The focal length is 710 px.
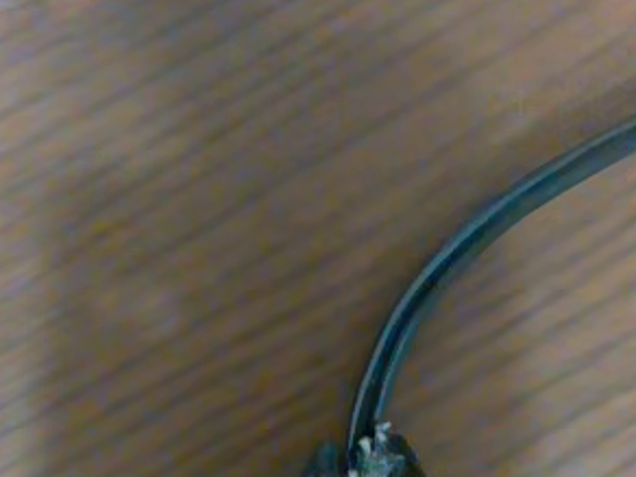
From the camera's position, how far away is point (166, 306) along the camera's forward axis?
0.10m

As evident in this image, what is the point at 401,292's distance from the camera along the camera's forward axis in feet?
0.34

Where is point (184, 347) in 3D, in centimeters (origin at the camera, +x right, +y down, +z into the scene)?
(-1.9, 1.6, 10.2)

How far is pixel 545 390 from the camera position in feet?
0.33

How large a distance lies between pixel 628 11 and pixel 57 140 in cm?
8.7

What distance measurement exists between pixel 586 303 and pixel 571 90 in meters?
0.03

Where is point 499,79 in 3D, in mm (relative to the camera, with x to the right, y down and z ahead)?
(27, -24, 105)

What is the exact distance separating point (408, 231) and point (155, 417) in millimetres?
45

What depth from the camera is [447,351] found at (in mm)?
101

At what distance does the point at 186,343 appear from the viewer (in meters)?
0.10

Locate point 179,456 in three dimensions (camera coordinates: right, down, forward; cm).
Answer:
(-2.0, 3.1, 10.0)

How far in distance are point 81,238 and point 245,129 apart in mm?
28

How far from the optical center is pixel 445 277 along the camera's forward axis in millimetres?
101

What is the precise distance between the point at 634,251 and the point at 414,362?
0.04 metres

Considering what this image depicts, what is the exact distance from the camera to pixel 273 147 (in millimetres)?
104

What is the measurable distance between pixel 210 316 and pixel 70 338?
0.79 inches

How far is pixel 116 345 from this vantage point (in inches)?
4.01

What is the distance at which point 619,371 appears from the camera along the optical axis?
0.331ft
